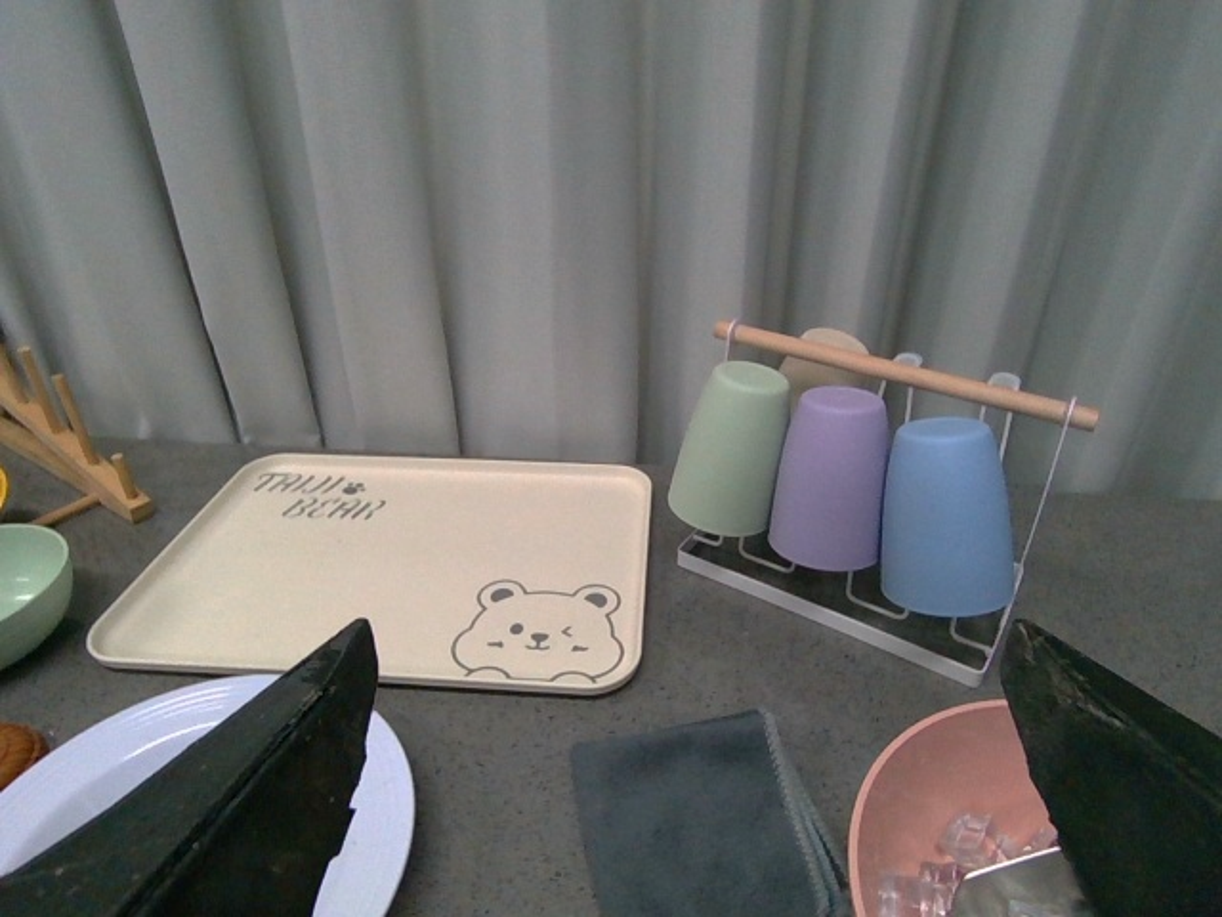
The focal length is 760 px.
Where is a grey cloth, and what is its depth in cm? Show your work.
Location: (699, 820)
Edges: (586, 853), (816, 809)
Apparent size = √((816 - 586)² + (853 - 809)²) = 234 px
Physical size ≈ 12.2 cm
Distance = focal length · physical size / apparent size = 760 · 12.2 / 234 = 39.6 cm
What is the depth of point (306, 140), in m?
0.591
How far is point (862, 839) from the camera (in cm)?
29.6
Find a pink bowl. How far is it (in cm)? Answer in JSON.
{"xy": [953, 820], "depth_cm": 35.5}
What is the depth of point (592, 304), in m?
0.670
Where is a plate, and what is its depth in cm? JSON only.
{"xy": [115, 767], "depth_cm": 40.9}
